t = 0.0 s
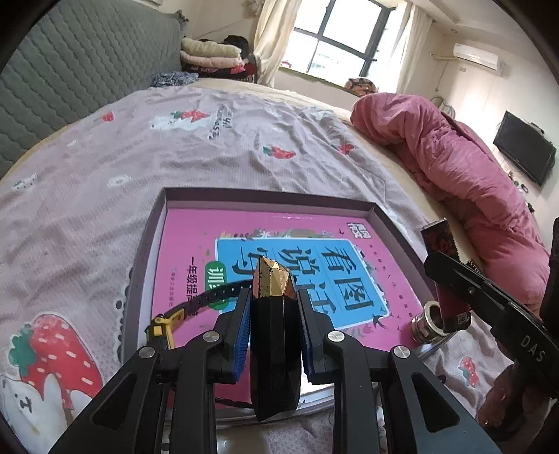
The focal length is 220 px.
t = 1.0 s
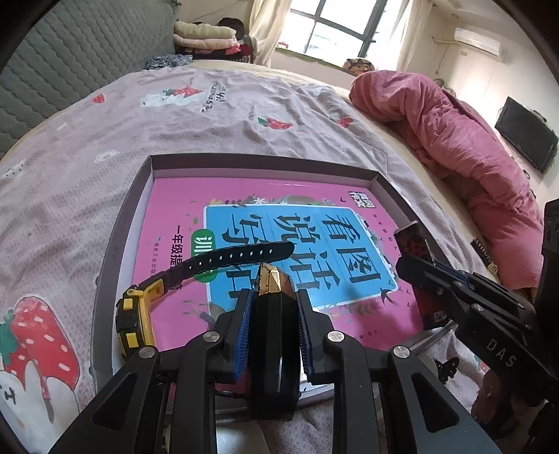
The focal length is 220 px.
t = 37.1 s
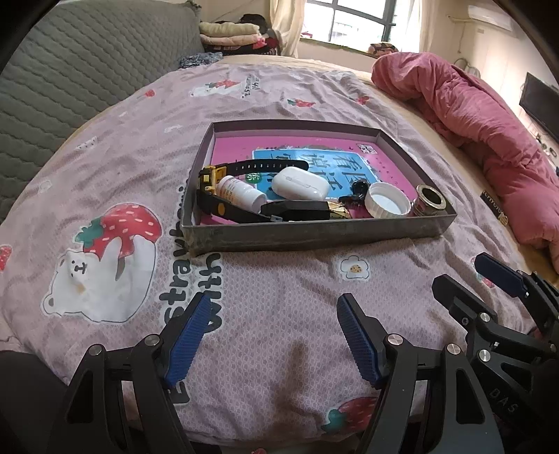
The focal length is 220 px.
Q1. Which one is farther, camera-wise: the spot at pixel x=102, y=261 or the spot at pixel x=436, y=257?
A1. the spot at pixel x=436, y=257

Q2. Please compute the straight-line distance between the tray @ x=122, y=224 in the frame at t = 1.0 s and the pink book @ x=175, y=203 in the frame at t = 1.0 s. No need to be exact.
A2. 6 cm

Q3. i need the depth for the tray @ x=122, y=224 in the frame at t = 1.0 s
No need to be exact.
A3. 13 cm

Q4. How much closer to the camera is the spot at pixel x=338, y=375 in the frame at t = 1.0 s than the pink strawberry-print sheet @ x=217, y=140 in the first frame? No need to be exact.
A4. 33 cm

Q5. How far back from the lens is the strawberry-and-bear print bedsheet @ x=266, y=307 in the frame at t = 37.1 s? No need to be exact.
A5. 16 cm

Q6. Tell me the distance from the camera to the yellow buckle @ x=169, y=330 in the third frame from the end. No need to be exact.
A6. 11 cm

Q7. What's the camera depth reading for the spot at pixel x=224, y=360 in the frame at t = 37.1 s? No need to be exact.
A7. 13 cm

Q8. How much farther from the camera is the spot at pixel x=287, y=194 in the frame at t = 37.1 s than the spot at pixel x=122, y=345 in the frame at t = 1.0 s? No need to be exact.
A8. 15 cm

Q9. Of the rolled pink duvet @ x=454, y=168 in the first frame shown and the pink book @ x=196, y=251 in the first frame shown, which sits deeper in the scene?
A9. the rolled pink duvet

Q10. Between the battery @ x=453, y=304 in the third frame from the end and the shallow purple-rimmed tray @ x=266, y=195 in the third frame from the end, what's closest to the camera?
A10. the battery

